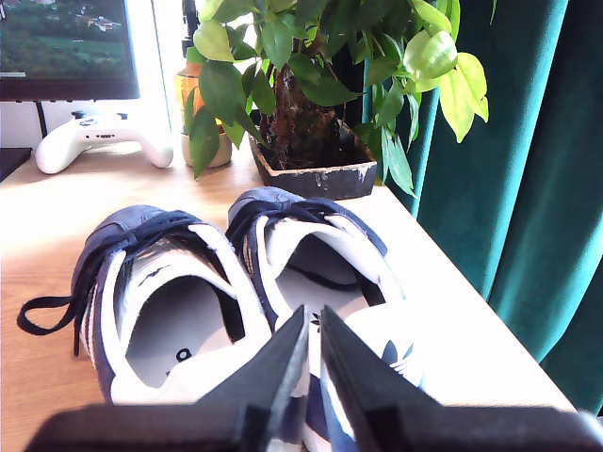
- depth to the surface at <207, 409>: 2.2 in
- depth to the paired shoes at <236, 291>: 8.7 in
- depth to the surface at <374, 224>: 17.2 in
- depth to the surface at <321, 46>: 17.3 in
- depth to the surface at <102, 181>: 20.0 in
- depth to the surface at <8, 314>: 12.4 in
